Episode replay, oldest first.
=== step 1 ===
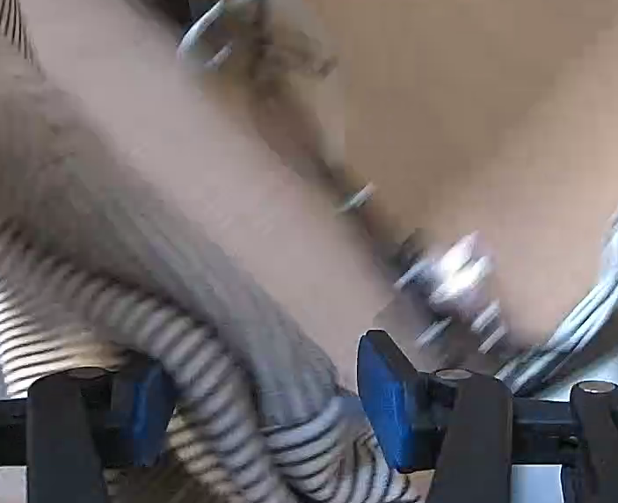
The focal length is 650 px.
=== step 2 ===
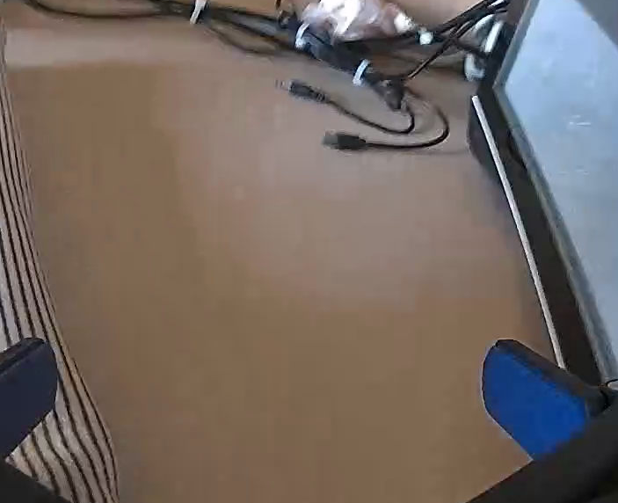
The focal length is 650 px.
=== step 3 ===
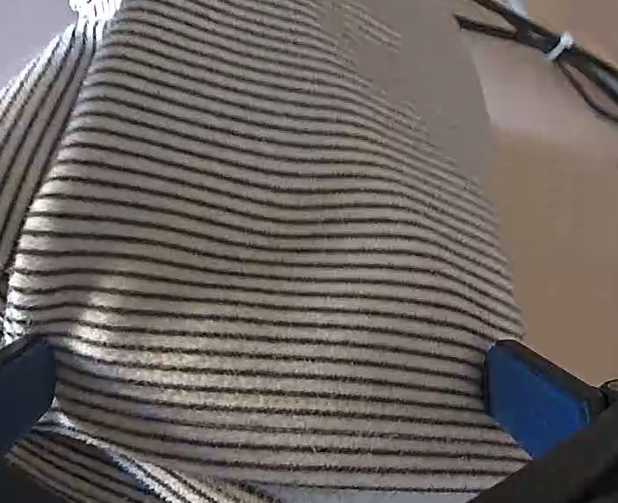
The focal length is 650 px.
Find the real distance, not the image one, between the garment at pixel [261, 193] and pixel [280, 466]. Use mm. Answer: Looks like 58 mm.
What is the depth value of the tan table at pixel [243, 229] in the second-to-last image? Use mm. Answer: About 300 mm from the camera.
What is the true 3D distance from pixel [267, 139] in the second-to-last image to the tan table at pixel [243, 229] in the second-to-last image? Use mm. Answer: Somewhere around 76 mm.
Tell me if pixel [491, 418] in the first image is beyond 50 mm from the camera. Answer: yep
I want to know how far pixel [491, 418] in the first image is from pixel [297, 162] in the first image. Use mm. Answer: About 404 mm apart.
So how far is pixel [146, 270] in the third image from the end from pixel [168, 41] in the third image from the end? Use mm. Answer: 366 mm or so.
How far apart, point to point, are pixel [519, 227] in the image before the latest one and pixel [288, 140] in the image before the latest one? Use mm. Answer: My estimate is 135 mm.
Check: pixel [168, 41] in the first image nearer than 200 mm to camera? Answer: nope
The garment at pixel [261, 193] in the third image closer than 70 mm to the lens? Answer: nope
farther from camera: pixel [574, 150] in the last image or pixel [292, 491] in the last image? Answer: Pixel [574, 150] in the last image sits farther back.
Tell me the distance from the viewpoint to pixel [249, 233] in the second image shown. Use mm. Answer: I'd estimate 300 mm.
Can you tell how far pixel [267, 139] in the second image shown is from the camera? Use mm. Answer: 356 mm or so.
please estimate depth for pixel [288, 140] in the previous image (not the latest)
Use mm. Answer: Roughly 362 mm from the viewpoint.
